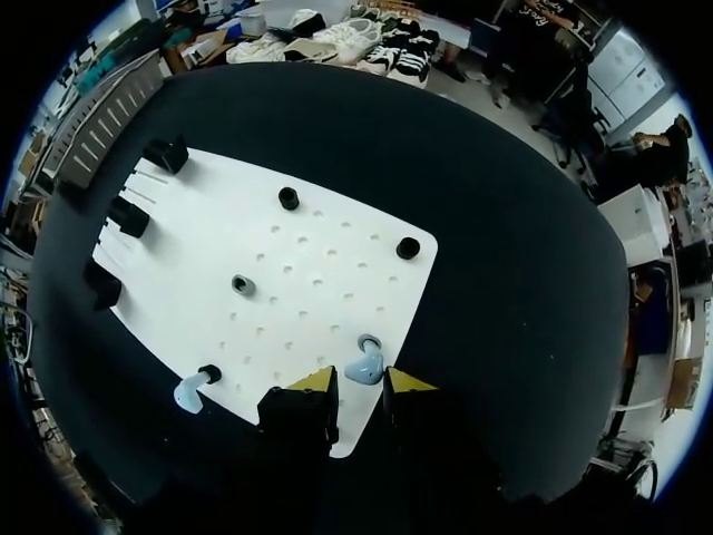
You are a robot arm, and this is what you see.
- How much more remote from the camera is the light blue earbud seen at [364, 361] than the spot at [271, 445] in cm?
- Approximately 4.2 centimetres.
- The light blue earbud seen at [364, 361] and the spot at [271, 445]: distance in cm?
- Approximately 5.4 centimetres.
- ok so the spot at [410, 339] and the spot at [515, 219], which one is further away from the camera in this shot
- The spot at [515, 219].
- How far is the spot at [310, 86] from where the picture was taken in cm?
- Approximately 17.8 centimetres.
- Roughly how far is the spot at [417, 174] from the spot at [410, 339] in the actual scene in cm?
- Approximately 12.2 centimetres.
- For this image, determine the depth of the spot at [342, 136]. [cm]
- Approximately 16.6 centimetres.
- the camera and the spot at [417, 174] less than 25 centimetres apart? Yes or no?
- Yes.
